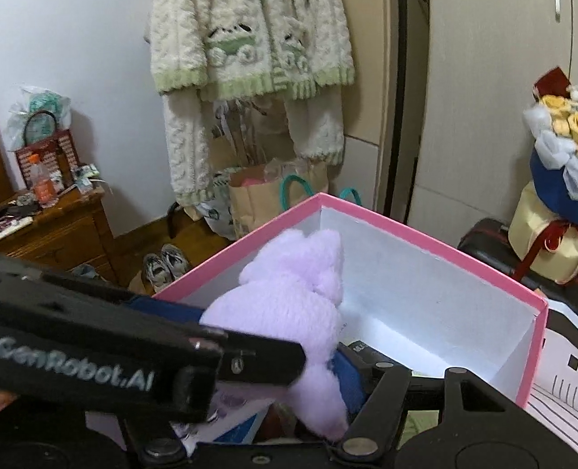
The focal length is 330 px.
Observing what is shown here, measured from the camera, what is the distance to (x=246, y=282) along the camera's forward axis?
0.153 m

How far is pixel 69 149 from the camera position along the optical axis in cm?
100.6

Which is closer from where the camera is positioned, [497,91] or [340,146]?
[497,91]

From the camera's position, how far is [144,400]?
61 mm

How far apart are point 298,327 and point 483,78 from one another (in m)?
0.800

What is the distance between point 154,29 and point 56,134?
0.615 m

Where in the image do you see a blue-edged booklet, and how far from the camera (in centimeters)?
[238,426], 16.6 centimeters

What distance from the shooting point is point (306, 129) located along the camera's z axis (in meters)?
1.078

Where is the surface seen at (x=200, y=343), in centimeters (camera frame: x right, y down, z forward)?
(-2.0, 2.4, 7.0)

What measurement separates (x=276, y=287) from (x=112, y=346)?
86mm

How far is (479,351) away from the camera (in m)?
0.228

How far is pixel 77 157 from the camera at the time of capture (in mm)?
1052

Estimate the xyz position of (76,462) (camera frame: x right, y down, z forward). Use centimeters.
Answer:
(-3.7, 3.9, 4.0)

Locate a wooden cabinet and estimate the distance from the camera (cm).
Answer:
(58, 238), 86.4 cm

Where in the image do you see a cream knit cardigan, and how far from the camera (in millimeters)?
(251,45), 727 millimeters

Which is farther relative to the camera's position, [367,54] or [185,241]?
[185,241]

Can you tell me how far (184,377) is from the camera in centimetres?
6.6

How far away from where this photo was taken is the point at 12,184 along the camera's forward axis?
97.4 centimetres

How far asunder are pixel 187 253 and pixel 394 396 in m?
1.479

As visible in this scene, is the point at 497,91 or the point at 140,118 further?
the point at 140,118
